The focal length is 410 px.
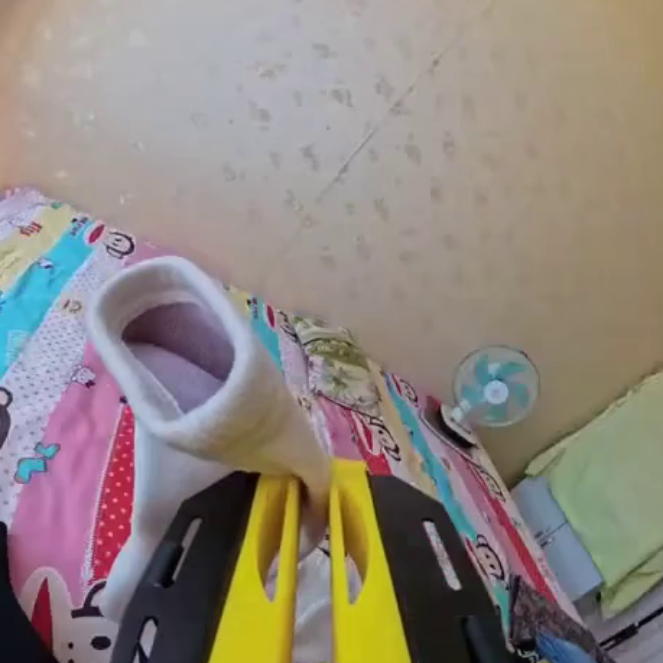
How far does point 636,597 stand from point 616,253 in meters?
2.031

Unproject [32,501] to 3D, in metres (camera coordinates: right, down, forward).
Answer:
(-0.442, 0.213, 0.462)

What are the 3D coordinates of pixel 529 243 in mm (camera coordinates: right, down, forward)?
(885, -447, 1782)

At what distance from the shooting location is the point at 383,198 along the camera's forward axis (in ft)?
5.300

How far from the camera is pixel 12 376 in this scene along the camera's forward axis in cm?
62.8

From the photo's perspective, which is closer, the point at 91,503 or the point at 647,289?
the point at 91,503

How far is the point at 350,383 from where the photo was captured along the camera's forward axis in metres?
1.434

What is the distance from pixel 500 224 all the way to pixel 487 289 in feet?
0.988

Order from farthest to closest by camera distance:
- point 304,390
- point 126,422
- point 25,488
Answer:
point 304,390, point 126,422, point 25,488

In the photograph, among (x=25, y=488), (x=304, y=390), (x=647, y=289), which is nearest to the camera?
(x=25, y=488)

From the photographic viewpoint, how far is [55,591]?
37.5 centimetres

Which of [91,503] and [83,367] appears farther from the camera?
[83,367]

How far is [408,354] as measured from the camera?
190.2 cm

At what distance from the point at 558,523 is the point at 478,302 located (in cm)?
149.2

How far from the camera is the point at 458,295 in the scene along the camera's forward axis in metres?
1.827

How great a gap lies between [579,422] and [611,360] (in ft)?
1.596

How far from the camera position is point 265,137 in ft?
4.764

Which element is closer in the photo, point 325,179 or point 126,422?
point 126,422

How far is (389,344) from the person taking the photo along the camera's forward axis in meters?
1.864

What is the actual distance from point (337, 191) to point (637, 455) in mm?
2275

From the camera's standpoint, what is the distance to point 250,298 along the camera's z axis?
5.332 feet

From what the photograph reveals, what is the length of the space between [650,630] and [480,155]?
290.5 cm

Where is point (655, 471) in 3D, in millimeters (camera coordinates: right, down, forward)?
(1986, 678, 1929)
